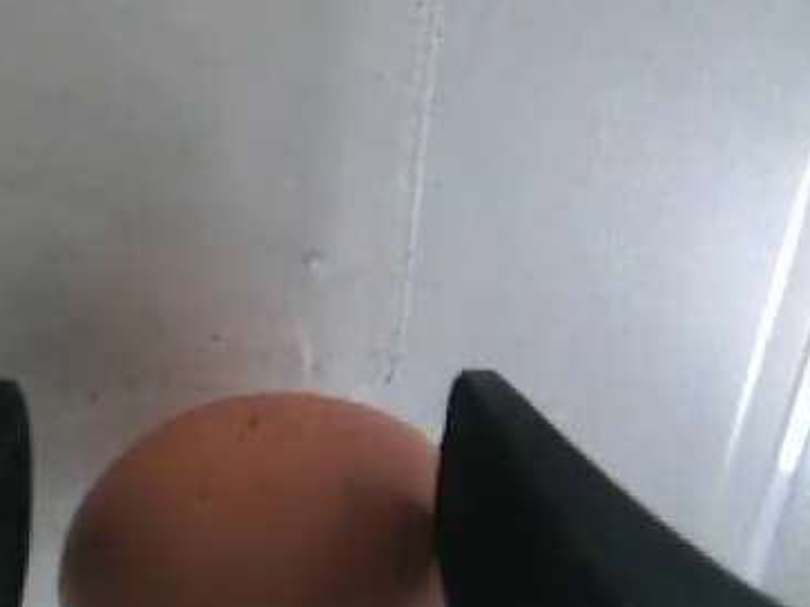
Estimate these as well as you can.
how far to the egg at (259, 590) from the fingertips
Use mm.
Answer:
~16 mm
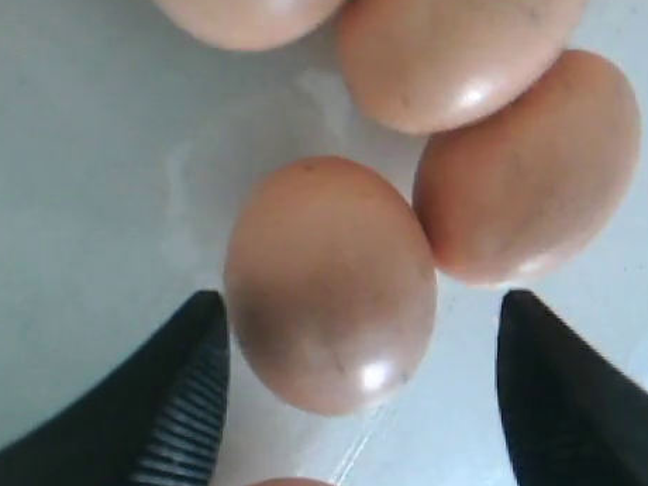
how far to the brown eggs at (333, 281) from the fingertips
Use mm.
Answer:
~12 mm
